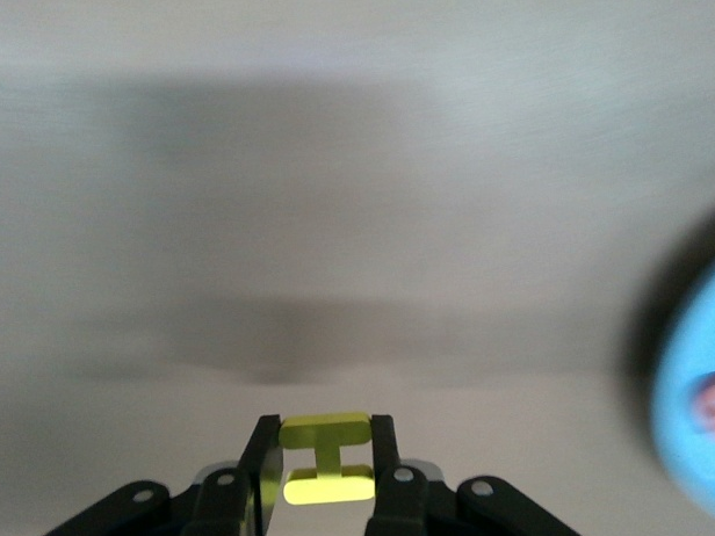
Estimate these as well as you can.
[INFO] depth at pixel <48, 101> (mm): 188
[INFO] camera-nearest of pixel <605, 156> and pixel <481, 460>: pixel <605, 156>
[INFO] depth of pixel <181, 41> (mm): 180
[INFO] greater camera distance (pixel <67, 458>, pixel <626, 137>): pixel <67, 458>
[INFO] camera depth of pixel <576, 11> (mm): 175
